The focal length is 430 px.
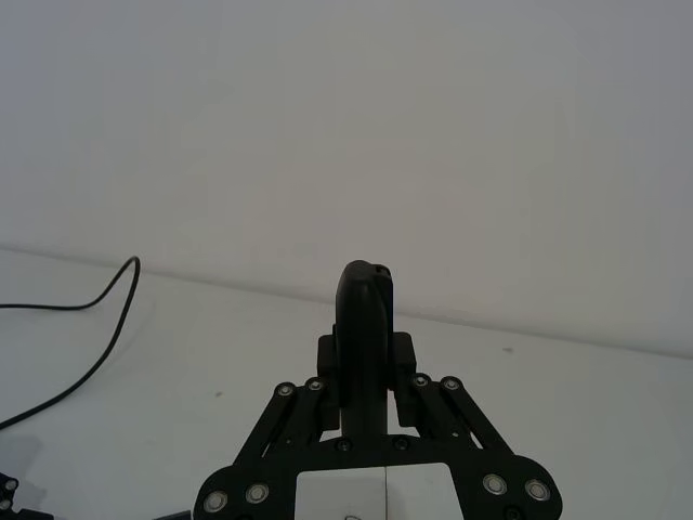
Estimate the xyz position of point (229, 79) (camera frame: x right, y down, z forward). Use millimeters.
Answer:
(-134, -203, 476)

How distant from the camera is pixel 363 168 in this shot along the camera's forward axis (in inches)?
19.19

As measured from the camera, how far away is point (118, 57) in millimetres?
494

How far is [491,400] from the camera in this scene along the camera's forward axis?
412 millimetres

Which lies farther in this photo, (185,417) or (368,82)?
(368,82)

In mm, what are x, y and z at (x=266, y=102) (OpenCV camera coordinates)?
(-92, -178, 478)

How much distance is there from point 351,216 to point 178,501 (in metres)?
0.337

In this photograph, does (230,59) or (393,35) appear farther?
(230,59)

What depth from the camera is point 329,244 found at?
541 millimetres

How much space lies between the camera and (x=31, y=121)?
561mm

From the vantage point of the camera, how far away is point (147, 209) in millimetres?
583

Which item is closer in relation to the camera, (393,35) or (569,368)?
(393,35)

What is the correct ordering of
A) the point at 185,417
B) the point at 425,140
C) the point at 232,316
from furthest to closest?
the point at 232,316
the point at 425,140
the point at 185,417

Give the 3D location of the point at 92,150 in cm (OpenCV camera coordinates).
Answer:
(-34.0, -14.6, 55.9)

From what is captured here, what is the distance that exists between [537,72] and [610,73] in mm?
65

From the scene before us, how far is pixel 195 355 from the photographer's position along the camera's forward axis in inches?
17.55

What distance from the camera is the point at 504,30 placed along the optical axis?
398mm

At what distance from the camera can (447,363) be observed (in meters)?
0.456

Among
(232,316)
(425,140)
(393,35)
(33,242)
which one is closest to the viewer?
(393,35)

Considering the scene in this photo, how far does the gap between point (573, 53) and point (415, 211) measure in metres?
0.217

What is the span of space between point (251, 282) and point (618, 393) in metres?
0.455

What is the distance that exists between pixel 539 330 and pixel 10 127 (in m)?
0.750

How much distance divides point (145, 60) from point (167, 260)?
26.6cm
